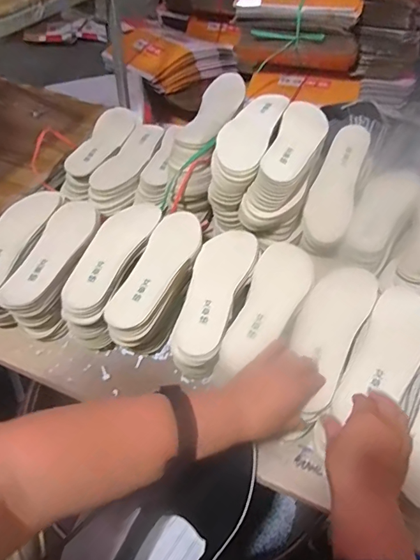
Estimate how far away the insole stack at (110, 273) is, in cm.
68.7
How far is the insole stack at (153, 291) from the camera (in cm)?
67.2
